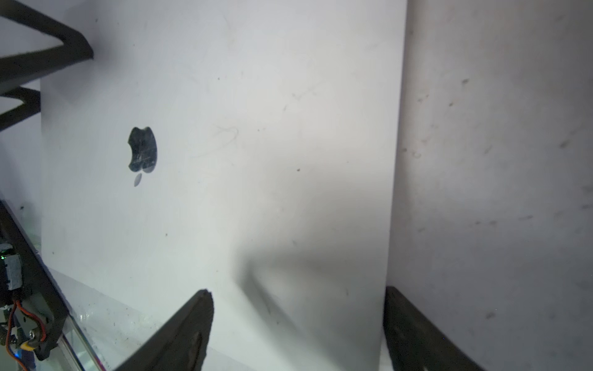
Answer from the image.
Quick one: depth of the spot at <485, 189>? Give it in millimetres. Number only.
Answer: 80
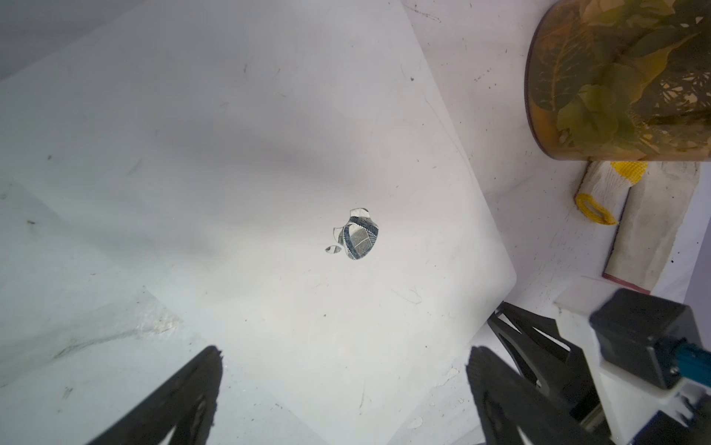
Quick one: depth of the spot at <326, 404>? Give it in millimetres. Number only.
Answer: 187
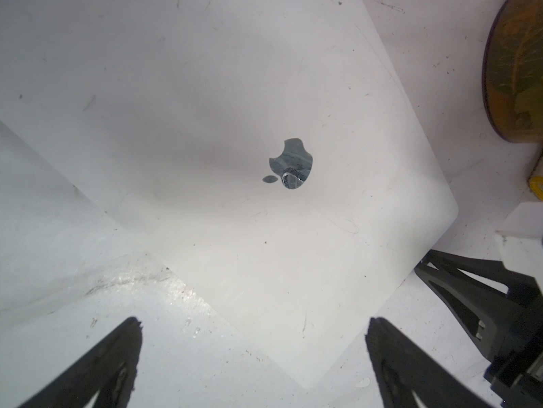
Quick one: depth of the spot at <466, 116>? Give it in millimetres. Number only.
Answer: 229
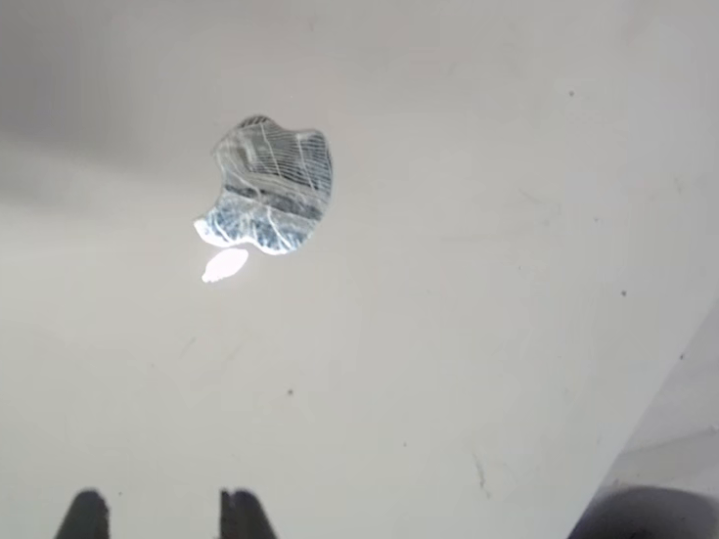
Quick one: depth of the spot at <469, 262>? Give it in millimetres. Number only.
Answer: 191
